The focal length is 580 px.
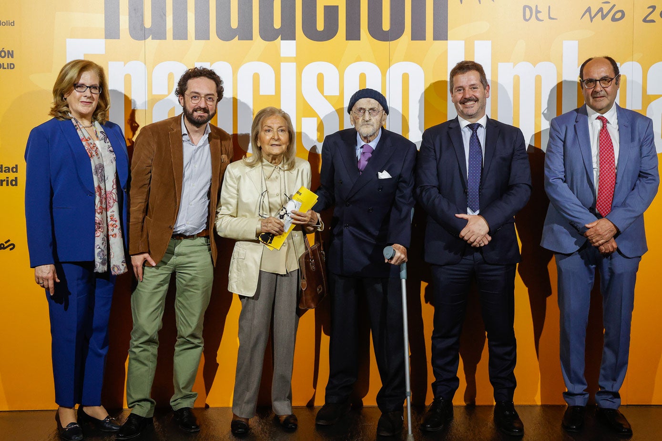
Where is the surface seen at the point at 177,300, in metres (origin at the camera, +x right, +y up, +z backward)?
(-1.00, -0.52, -3.81)

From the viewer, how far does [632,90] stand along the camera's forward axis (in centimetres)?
423

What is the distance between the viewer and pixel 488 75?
4246 millimetres

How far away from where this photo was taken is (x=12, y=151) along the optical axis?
4129 millimetres

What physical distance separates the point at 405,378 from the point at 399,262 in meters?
0.73

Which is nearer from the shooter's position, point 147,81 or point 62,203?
point 62,203

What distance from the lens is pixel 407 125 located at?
14.0ft

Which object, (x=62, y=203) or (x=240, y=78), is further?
(x=240, y=78)

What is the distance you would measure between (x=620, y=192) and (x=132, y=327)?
3.36m

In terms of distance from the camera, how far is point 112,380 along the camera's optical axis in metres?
4.23

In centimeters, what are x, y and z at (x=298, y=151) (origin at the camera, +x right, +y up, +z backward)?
(-24, 51, -427)

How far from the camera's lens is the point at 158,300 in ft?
12.2

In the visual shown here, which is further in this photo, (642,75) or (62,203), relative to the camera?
(642,75)

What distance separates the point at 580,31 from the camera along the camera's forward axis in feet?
13.8

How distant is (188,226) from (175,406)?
120cm

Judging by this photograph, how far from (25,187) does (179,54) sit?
140 centimetres

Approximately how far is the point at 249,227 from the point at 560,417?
247 cm

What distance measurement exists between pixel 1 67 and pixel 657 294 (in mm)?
4964

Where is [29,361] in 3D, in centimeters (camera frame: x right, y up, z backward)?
(-217, -102, -421)

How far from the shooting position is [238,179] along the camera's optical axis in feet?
12.0

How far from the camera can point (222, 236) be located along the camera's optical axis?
3.63 metres
